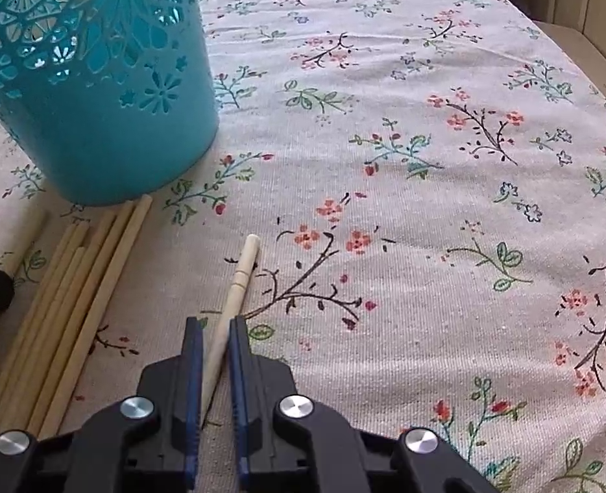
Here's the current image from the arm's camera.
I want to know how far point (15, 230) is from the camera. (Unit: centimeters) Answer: 16.5cm from the camera.
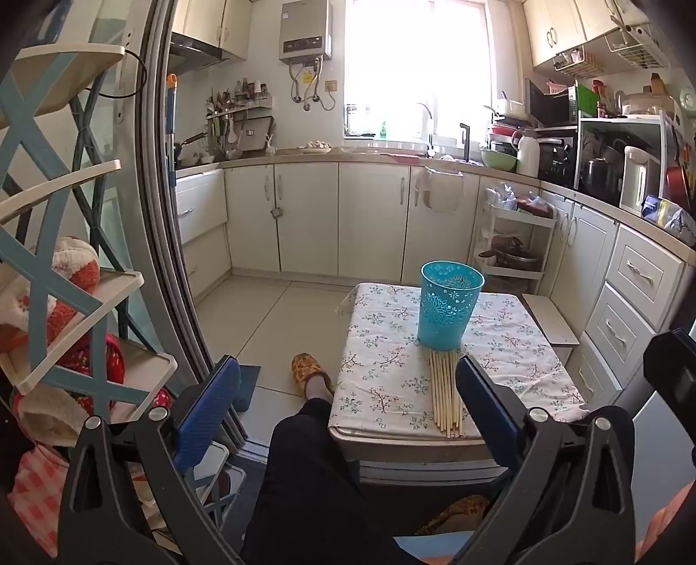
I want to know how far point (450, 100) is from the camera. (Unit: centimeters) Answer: 146.4cm from the camera.
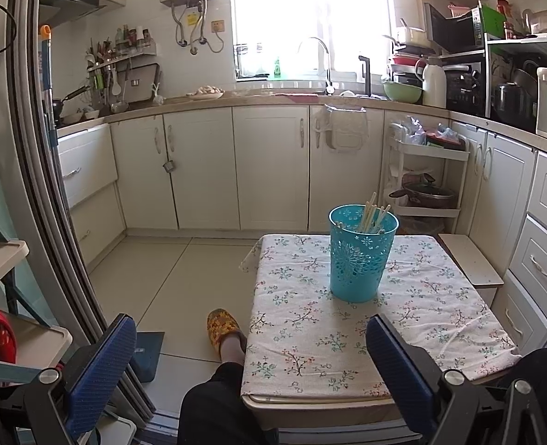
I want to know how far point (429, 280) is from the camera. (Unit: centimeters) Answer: 56.8cm from the camera.
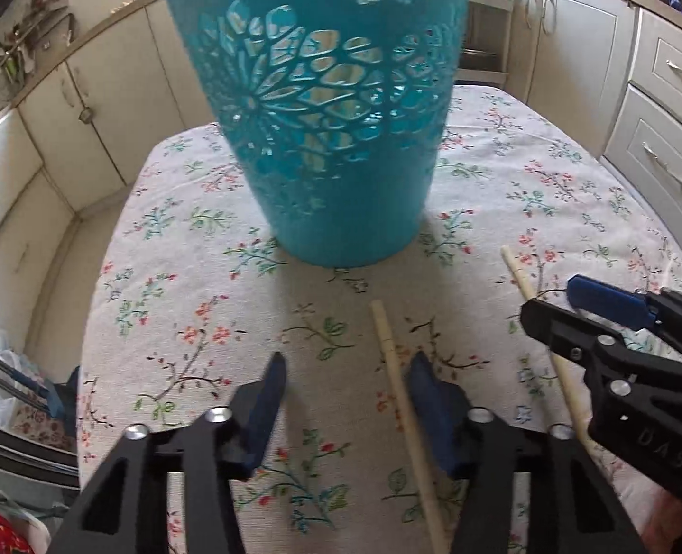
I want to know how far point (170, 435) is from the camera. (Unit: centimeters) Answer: 6.6cm from the camera.
